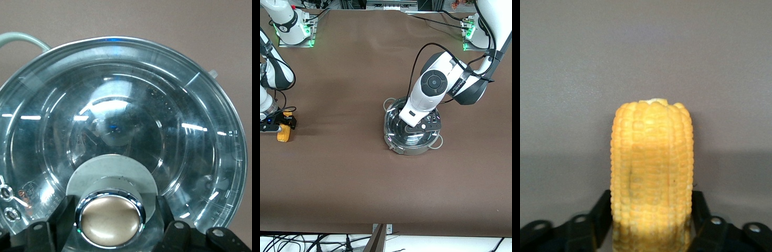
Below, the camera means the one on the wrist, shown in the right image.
Operator: From the camera's perspective on the wrist, up or down to point at the corn @ (652, 158)?
Robot: up
